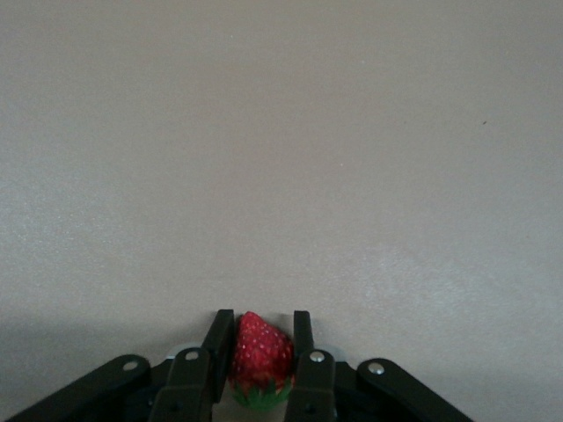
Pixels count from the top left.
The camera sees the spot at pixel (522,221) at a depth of 19 cm.
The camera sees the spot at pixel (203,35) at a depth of 20 cm.
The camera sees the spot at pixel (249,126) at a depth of 19 cm.
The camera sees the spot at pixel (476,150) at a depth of 20 cm.
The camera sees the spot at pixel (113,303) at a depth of 16 cm.
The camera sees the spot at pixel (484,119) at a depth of 21 cm.
